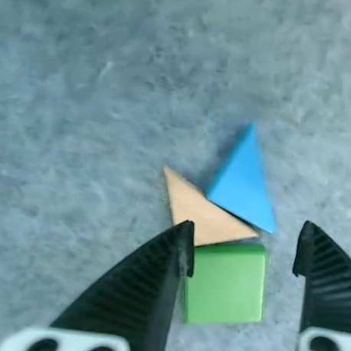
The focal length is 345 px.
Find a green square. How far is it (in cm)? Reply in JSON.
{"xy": [225, 284], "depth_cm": 15.0}
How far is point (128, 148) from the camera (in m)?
0.143
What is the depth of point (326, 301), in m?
0.086
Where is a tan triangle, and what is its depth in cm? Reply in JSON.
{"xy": [197, 211], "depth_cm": 14.2}
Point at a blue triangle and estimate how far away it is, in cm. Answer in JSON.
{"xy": [243, 178], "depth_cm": 13.9}
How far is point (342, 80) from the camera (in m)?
0.142
